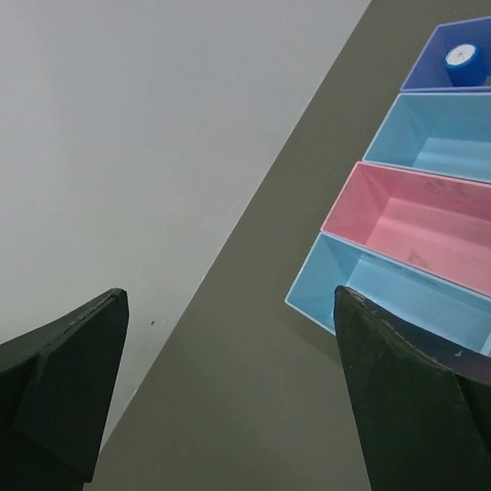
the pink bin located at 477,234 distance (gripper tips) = 28 cm
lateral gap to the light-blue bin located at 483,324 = 20 cm right
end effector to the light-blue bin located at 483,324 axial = 7 cm
